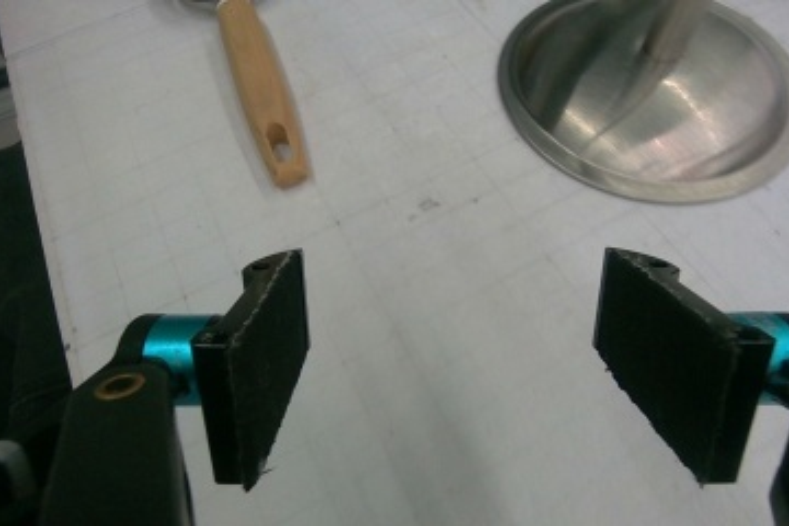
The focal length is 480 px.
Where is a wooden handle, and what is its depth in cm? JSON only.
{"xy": [259, 79], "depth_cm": 23.1}
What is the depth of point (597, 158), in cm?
21.7
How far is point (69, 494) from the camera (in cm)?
4.8
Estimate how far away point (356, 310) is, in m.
0.195
